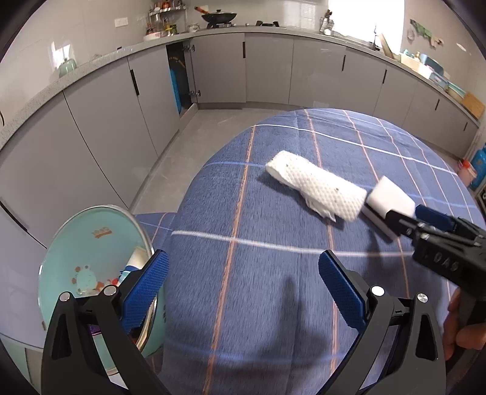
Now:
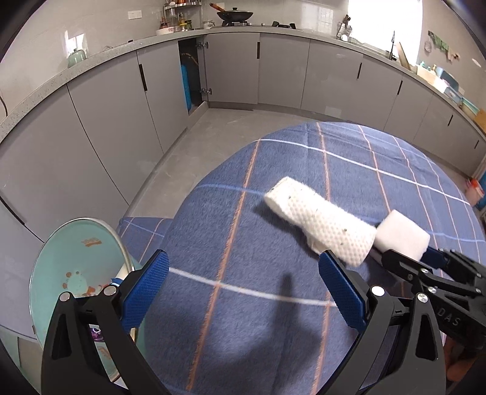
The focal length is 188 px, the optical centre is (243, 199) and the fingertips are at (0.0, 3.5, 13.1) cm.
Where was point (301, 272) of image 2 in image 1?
[304, 226]
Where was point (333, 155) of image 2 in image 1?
[321, 134]
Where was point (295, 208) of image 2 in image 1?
[292, 173]
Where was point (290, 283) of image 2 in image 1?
[296, 237]
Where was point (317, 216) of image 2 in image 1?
[312, 179]
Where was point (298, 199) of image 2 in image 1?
[294, 166]
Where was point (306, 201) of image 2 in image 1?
[301, 168]
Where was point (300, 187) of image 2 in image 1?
[295, 157]
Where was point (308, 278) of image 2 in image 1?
[311, 231]
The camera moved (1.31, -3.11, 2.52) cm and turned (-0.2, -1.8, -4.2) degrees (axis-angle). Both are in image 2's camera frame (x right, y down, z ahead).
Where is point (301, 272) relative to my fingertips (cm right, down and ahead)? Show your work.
Match in image 1: (304, 226)
Lens distortion: too large to triangulate
Depth ≈ 14.1 cm
Right of the camera ≈ 4.8 cm
Down from the camera ≈ 5.9 cm
From the fingertips = (right, down, depth) − fingertips = (4.8, 5.9, 14.1) − (0.0, 3.5, 13.1) = (4.8, 2.4, 1.0) cm
Between the fingers? no
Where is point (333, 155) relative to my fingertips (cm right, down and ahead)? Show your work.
Match in image 1: (321, 134)
Lens distortion: too large to triangulate
Depth ≈ 22.8 cm
Right of the camera ≈ 12.1 cm
Down from the camera ≈ -6.0 cm
From the fingertips = (right, down, depth) − fingertips = (12.1, -6.0, 22.8) − (0.0, 3.5, 13.1) = (12.1, -9.5, 9.7) cm
Between the fingers? no
